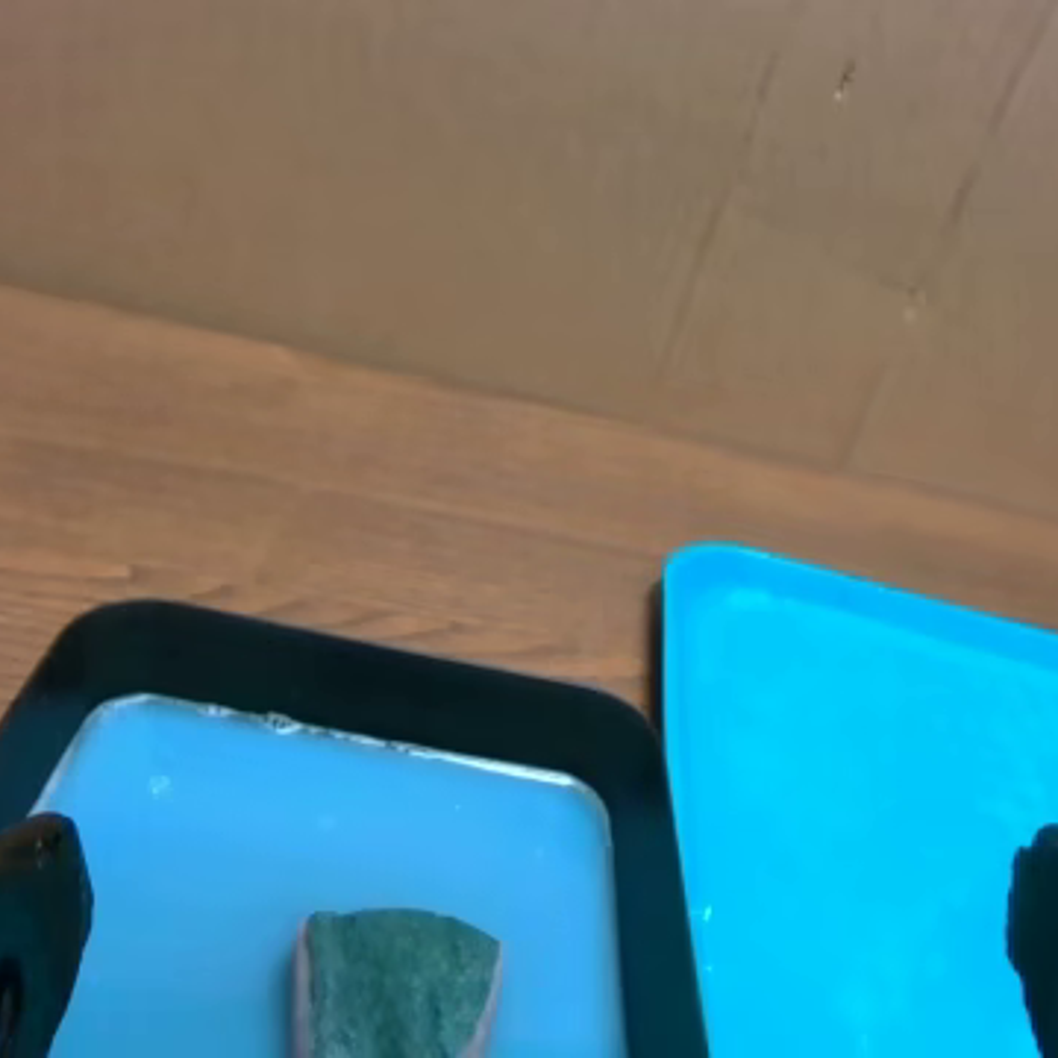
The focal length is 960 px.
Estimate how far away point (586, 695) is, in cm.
31.7
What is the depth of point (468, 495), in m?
0.497
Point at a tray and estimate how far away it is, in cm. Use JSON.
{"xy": [897, 730], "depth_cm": 41.6}
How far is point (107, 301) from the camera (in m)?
0.581
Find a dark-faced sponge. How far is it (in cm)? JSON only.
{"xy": [395, 968], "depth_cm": 23.3}
